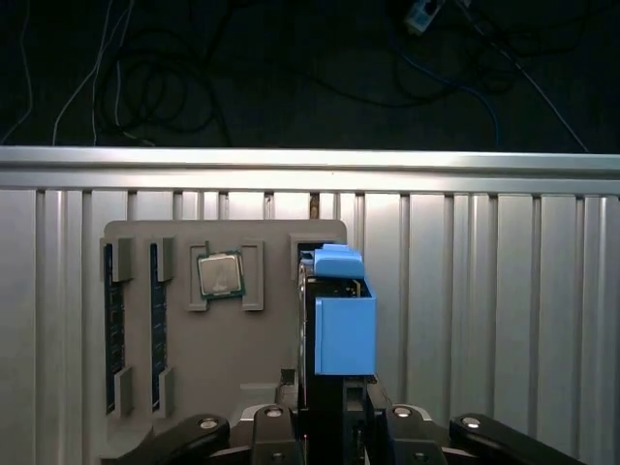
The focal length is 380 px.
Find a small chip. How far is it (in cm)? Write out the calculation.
Position in the image: (220, 270)
Endpoints: (218, 254), (223, 296)
Apparent span = √((223 − 218)² + (296 − 254)²) = 42 px
Actual span ≈ 3.5 cm
Depth = focal length × actual span / apparent span = 380 × 3.5 / 42 = 31.7 cm
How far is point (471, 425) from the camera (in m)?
0.10
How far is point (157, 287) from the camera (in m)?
0.31
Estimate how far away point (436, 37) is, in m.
1.18
